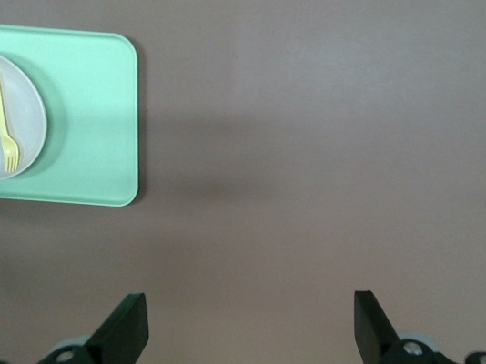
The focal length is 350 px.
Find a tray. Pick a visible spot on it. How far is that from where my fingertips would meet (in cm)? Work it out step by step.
Where the fingertips would meet: pixel (251, 297), depth ≈ 16.4 cm
Tray: pixel (83, 72), depth ≈ 53.1 cm
Ahead = object depth − fingertip depth = 53.1 − 16.4 = 36.7 cm
Right of the fingertips ≈ -27.9 cm
Down from the fingertips ≈ -20.6 cm
Straight-line distance = √(ahead² + right² + down²) = √(36.7² + (-27.9)² + (-20.6)²) = 50.5 cm
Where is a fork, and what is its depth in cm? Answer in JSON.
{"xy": [10, 146], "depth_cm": 55.1}
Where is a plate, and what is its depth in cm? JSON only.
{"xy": [22, 101], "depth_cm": 54.0}
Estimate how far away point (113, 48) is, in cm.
52.2
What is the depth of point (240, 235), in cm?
58.4
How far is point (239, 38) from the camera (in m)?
0.52
